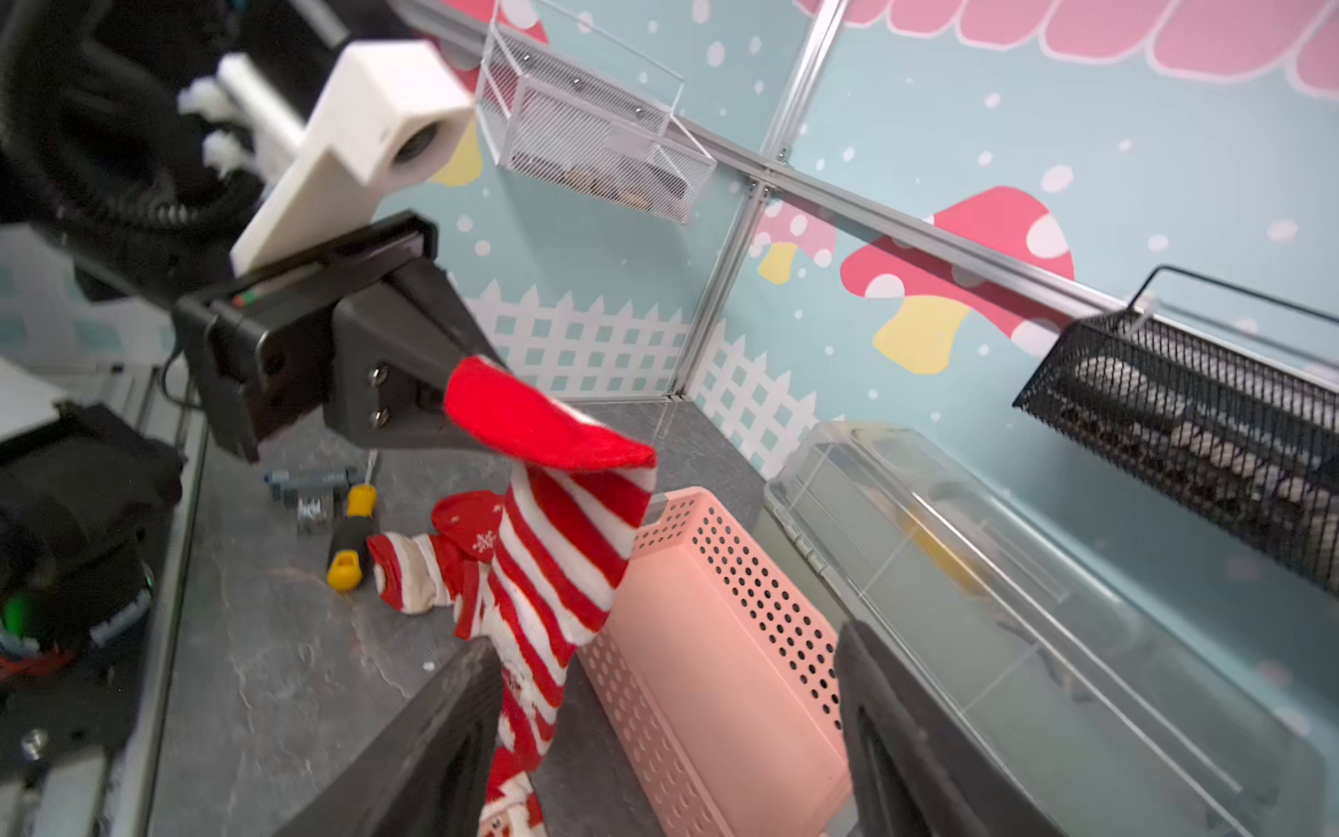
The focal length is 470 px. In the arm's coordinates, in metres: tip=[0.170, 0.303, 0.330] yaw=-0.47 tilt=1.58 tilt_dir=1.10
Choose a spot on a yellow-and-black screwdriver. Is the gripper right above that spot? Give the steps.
Yellow-and-black screwdriver: pixel (347, 543)
Spot straight below the gripper: below the picture
Offset right in the picture ≈ -0.189 m
Offset up in the picture ≈ 0.255 m
Picture right, in the arm's axes = (cos(yaw), sin(yaw)) = (cos(-0.47), sin(-0.47)) = (0.892, -0.453)
Picture up, in the arm's axes = (-sin(yaw), cos(yaw)) = (0.453, 0.892)
Move = offset right · picture right + offset up · picture up = -0.189 · (0.892, -0.453) + 0.255 · (0.453, 0.892) = (-0.053, 0.313) m
Goal = tip + move = (0.170, 0.303) + (-0.053, 0.313) = (0.117, 0.616) m
Distance to move = √((-0.053)² + 0.313²) = 0.317 m
Lined up (within 0.02 m)? 0.317 ≥ 0.02, so no
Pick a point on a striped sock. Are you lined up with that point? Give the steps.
Striped sock: pixel (565, 566)
Spot straight below the gripper: below the picture
Offset right in the picture ≈ -0.020 m
Offset up in the picture ≈ 0.064 m
Picture right, in the arm's axes = (cos(yaw), sin(yaw)) = (cos(-0.47), sin(-0.47)) = (0.892, -0.453)
Picture up, in the arm's axes = (-sin(yaw), cos(yaw)) = (0.453, 0.892)
Move = offset right · picture right + offset up · picture up = -0.020 · (0.892, -0.453) + 0.064 · (0.453, 0.892) = (0.011, 0.066) m
Goal = tip + move = (0.170, 0.303) + (0.011, 0.066) = (0.181, 0.369) m
Distance to move = √(0.011² + 0.066²) = 0.067 m
Lined up (within 0.02 m)? 0.067 ≥ 0.02, so no
